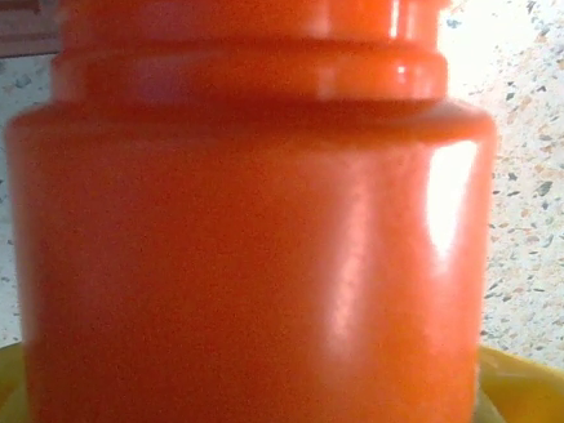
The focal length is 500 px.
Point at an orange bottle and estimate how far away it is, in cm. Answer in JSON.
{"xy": [251, 177], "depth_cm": 4.5}
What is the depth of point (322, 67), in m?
0.048
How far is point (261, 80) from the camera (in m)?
0.048
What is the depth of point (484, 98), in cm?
11.2
